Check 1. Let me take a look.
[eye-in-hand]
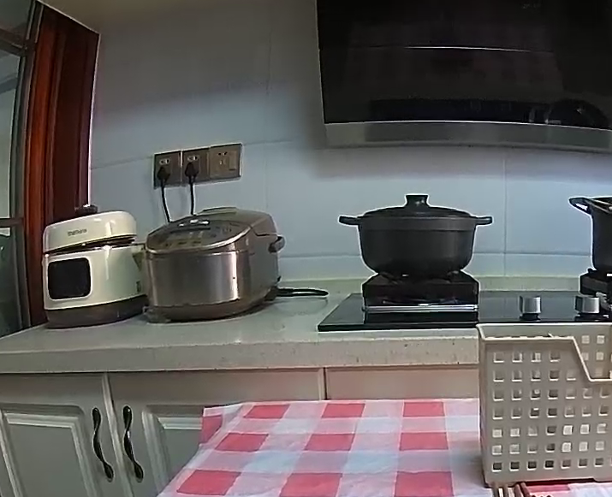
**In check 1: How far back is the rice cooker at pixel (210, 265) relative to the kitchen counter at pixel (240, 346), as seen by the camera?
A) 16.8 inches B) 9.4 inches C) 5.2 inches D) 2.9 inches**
B

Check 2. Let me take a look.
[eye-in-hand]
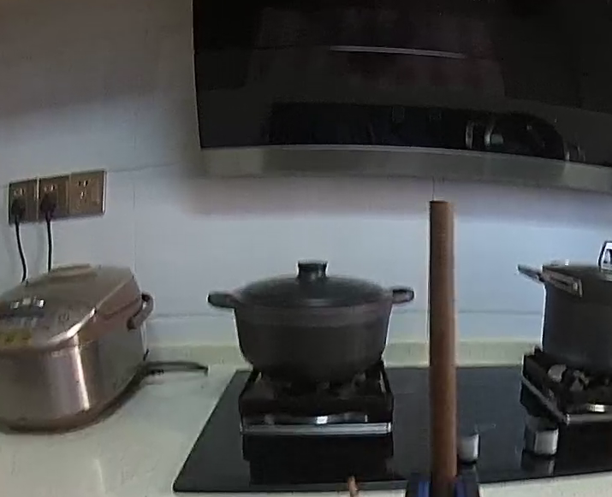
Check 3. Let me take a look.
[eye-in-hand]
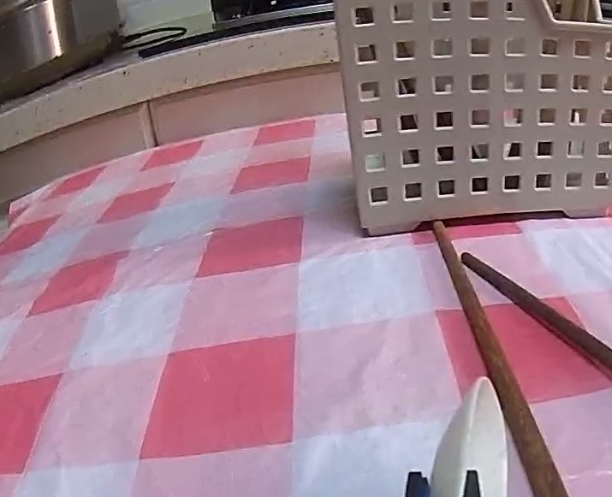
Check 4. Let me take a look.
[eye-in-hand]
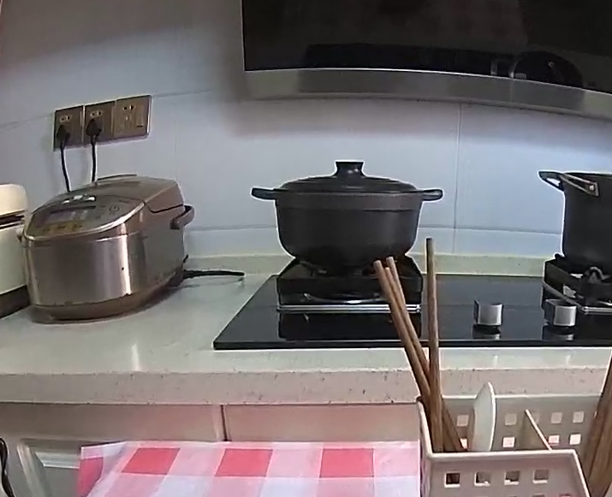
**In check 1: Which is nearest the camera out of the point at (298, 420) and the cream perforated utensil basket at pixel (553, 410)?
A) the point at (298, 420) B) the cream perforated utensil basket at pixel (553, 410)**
B

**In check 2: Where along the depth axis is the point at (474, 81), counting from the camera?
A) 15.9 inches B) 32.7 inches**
B

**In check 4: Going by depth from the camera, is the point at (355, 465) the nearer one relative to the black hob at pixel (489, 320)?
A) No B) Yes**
B

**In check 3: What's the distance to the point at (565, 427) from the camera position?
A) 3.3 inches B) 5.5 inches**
B

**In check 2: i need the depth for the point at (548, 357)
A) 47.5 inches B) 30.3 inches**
B

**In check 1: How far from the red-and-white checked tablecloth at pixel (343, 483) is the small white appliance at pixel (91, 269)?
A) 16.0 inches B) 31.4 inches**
B

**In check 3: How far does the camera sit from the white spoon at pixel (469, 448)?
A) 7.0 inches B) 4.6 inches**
B

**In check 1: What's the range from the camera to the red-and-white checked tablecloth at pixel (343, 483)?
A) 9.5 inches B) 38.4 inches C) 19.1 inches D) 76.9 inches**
C

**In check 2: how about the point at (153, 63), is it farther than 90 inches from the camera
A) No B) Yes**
A

